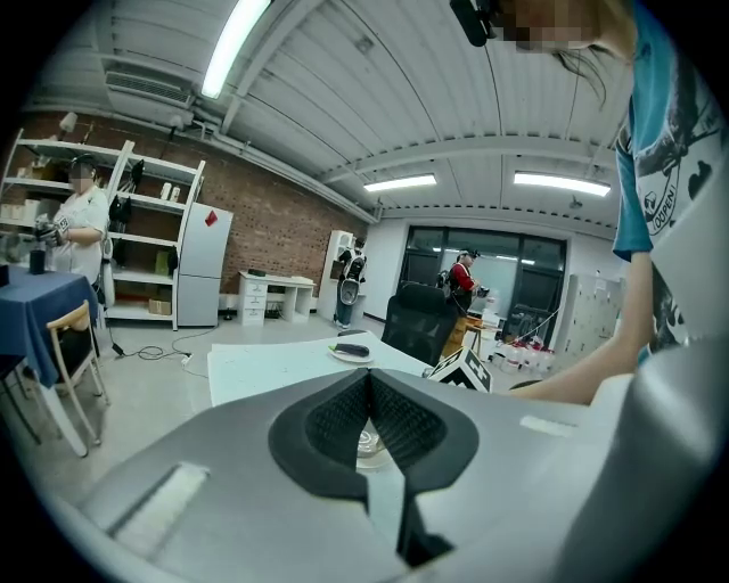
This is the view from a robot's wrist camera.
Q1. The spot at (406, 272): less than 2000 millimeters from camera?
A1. no

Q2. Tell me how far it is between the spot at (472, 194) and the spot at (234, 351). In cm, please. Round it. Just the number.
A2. 358

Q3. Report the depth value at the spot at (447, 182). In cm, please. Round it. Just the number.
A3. 247

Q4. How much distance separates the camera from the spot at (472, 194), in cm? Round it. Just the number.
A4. 255

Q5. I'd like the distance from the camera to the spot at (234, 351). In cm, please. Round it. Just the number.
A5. 44

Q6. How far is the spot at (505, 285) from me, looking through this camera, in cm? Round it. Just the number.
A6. 291

